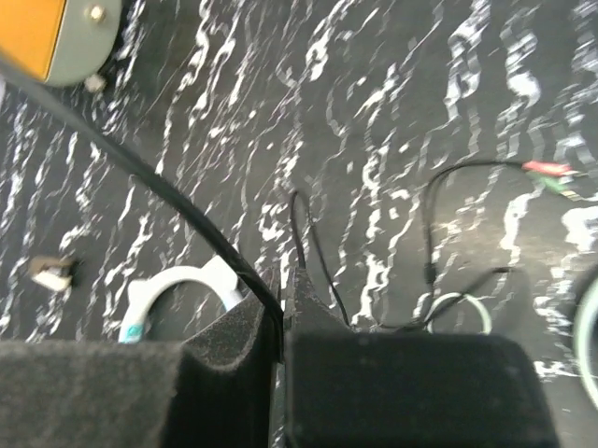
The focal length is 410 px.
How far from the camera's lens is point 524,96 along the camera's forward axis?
37.4 centimetres

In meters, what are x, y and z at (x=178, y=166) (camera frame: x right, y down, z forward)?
(-0.156, -0.075, 0.531)

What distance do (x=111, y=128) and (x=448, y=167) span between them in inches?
18.38

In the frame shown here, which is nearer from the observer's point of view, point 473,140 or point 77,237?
point 473,140

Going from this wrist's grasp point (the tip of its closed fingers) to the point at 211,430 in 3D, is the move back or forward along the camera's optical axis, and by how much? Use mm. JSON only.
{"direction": "back", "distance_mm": 96}

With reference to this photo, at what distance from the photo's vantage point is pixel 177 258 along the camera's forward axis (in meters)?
0.518

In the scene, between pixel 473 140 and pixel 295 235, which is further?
pixel 295 235

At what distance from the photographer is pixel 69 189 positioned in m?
0.611

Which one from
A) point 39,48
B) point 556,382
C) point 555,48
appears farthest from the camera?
point 39,48

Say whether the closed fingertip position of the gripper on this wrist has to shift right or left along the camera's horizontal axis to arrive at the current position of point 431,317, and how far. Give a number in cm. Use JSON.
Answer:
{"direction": "right", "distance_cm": 13.4}

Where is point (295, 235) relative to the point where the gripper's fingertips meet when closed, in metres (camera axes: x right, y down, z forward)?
(0.002, -0.006, 0.304)

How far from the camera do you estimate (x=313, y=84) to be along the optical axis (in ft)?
1.522

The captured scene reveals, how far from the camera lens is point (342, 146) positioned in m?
0.443

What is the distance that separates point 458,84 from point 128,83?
446 mm

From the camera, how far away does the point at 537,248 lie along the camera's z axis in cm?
35.8

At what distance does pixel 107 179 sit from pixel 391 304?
1.414ft

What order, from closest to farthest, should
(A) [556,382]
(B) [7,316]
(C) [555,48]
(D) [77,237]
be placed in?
(A) [556,382] → (C) [555,48] → (D) [77,237] → (B) [7,316]

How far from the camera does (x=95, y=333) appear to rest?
564 mm

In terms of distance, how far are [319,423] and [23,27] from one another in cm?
59.5

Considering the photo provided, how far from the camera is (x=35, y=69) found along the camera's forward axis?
0.491m

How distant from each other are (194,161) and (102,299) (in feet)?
0.774

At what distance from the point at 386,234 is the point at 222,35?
0.333 metres

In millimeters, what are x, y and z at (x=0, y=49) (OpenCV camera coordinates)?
(-333, -195, 455)

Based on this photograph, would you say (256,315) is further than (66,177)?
No

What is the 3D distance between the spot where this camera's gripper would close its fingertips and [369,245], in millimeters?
283

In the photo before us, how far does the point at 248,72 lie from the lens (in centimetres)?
50.2

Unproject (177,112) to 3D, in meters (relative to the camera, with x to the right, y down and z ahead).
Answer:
(-0.160, -0.148, 0.540)
